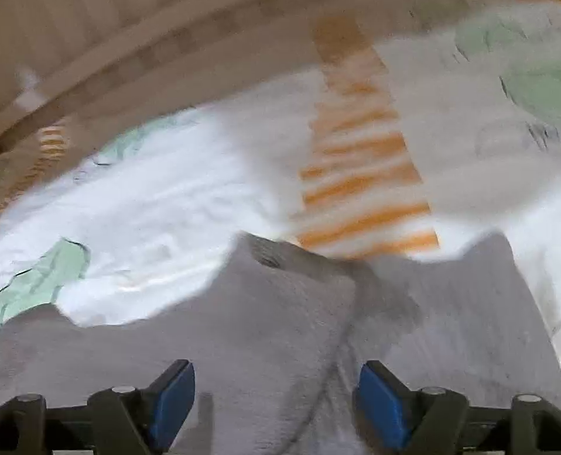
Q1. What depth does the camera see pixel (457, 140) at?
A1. The depth is 13.0 in.

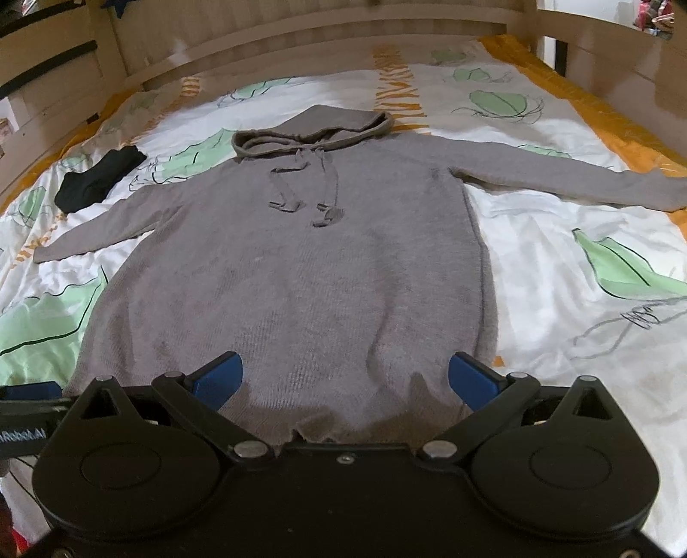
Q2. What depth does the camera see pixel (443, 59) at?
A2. The depth is 32.3 in.

